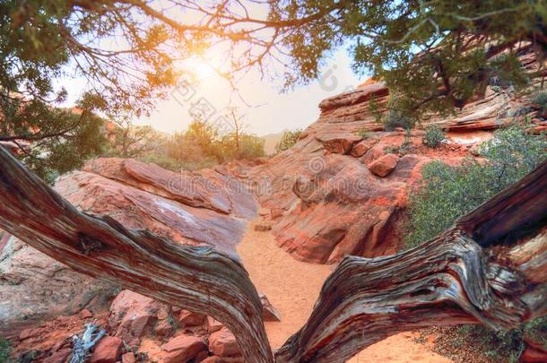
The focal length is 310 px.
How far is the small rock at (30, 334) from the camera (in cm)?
542.2
